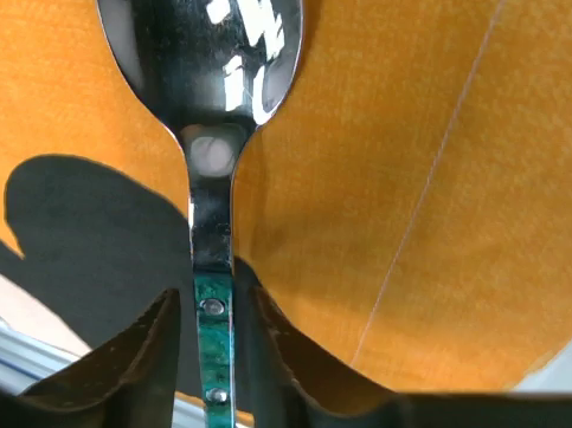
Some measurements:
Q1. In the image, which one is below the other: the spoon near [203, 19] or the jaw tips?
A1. the jaw tips

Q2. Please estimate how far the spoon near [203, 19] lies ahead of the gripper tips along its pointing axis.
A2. 0.3 inches

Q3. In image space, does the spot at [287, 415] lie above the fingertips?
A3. no

